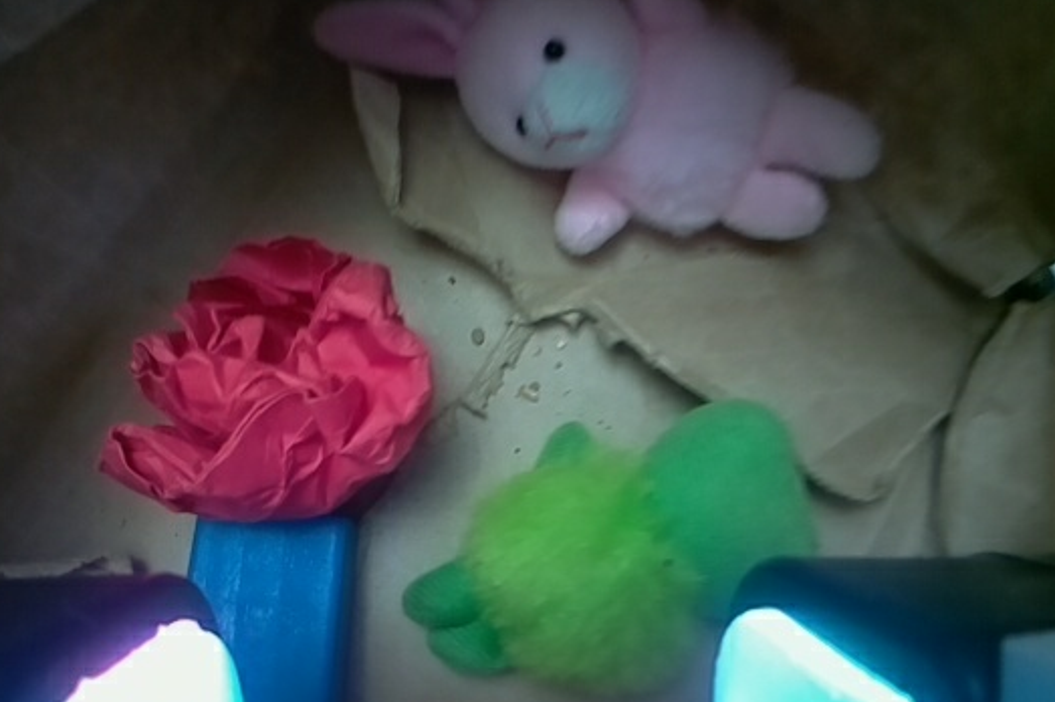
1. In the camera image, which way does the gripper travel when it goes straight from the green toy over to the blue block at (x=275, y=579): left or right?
left
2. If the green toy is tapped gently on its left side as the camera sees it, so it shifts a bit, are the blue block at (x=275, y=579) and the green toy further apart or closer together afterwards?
further apart
